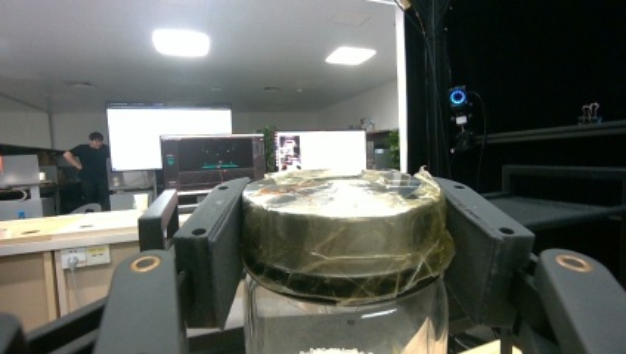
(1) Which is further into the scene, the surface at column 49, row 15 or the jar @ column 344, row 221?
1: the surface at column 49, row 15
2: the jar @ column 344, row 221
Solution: 1
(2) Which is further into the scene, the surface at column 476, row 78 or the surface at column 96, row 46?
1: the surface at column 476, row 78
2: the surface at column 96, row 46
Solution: 2
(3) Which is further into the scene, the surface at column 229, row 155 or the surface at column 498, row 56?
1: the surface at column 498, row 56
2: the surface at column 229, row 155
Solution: 2
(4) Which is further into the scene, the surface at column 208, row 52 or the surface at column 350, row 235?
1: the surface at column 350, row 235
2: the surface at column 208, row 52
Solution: 2
